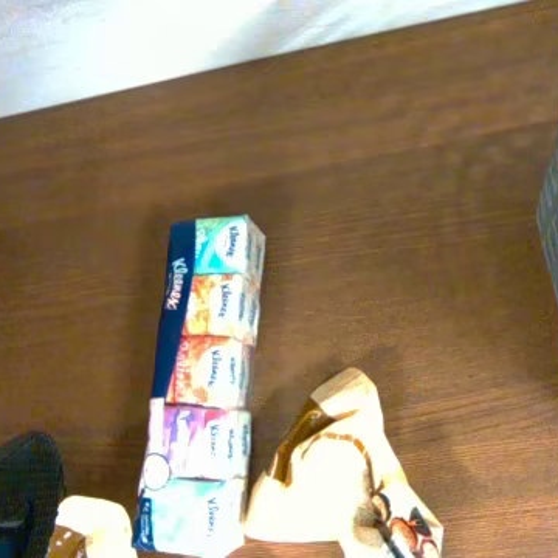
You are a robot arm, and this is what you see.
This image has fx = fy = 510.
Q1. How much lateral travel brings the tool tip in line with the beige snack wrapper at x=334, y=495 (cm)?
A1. 0.3 centimeters to the right.

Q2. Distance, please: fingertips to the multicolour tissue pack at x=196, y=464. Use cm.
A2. 31.7 centimeters.

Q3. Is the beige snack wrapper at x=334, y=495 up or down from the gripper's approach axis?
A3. Down.

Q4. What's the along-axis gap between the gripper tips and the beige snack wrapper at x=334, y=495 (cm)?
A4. 19.8 centimeters.

